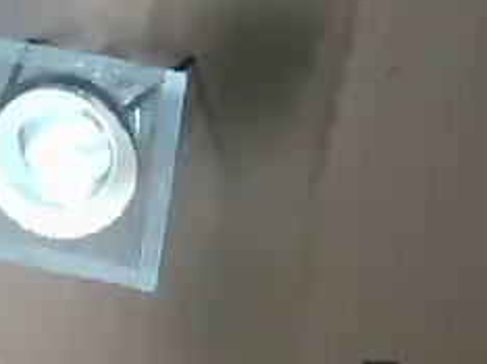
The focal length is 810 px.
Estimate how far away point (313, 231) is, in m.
0.58
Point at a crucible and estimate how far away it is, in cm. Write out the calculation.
Position in the image: (57, 159)
Edge pixels: (2, 106), (115, 219)
Size in pixels = √((115 − 2)² + (219 − 106)²) = 160 px
Physical size ≈ 8.6 cm
Depth = focal length × physical size / size in pixels = 810 × 8.6 / 160 = 43.5 cm
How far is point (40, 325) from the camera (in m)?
0.60
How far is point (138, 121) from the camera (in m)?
0.43
